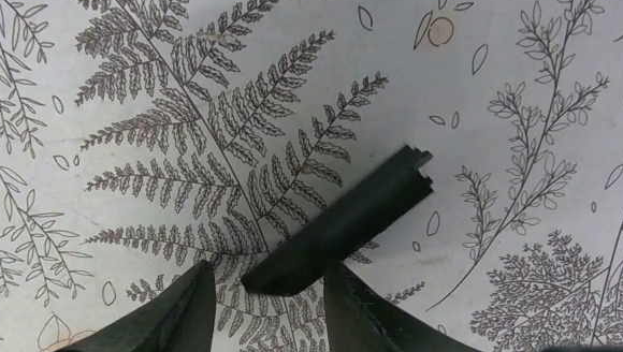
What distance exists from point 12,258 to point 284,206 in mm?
88

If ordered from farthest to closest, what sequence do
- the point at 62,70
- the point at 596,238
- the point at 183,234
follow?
the point at 596,238
the point at 183,234
the point at 62,70

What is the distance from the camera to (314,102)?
13.5cm

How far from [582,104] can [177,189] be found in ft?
0.406

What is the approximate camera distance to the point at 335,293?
0.390 ft

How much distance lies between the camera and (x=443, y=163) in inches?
5.79

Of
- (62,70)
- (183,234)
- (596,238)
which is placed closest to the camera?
(62,70)

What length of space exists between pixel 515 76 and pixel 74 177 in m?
0.132

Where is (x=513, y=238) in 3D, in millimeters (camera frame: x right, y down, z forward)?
(67, 21, 160)

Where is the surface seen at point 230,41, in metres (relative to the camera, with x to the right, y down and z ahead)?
(-0.022, -0.036, 0.127)

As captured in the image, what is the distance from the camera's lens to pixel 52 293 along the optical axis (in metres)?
0.143

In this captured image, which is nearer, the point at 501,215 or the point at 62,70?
the point at 62,70

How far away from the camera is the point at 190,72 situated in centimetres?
12.8

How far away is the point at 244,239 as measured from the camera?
0.146m

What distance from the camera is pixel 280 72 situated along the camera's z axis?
13.1 centimetres

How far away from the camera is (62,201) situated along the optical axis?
134 mm

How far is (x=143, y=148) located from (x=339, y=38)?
6.4 centimetres

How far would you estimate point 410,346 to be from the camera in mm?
80

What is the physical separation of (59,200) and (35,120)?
2.4 centimetres

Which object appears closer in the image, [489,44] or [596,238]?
[489,44]

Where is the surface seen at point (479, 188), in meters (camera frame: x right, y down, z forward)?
(0.053, 0.004, 0.152)

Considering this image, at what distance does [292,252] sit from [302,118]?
4.2cm

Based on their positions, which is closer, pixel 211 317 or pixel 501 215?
pixel 211 317
